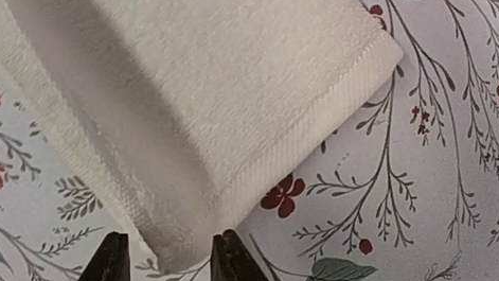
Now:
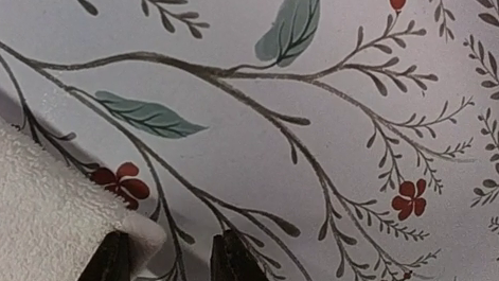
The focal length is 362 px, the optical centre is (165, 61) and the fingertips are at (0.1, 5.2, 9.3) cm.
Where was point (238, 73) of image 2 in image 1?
out of view
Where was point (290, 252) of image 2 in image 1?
[449, 103]
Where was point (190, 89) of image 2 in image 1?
out of view
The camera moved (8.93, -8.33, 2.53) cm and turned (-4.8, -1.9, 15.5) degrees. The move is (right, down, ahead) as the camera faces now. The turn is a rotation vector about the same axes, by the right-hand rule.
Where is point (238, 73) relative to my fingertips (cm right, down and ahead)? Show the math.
Match in image 1: out of view, so can't triangulate
Depth ≈ 9.2 cm
Right of the camera = (x - centre x) × depth / focal length = (238 - 165) × 9.2 / 362 = 1.9 cm
Down from the camera = (y - centre y) × depth / focal length = (73 - 61) × 9.2 / 362 = 0.3 cm
From the fingertips = (right, down, depth) - fingertips = (1.9, 0.3, 9.2) - (0.1, 5.2, 9.3) = (1.8, -4.9, -0.1) cm
If I closed now, would that point be between the fingertips? no
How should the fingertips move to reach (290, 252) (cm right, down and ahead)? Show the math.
Match in image 1: (449, 103)
Lens distortion: too large to triangulate
Depth ≈ 9.4 cm
Right of the camera ≈ 3.7 cm
Down from the camera ≈ 5.7 cm
From the fingertips = (right, down, depth) - fingertips = (3.7, 5.7, 9.4) - (0.1, 5.2, 9.3) = (3.6, 0.5, 0.1) cm
If I closed now, would that point be between the fingertips? maybe
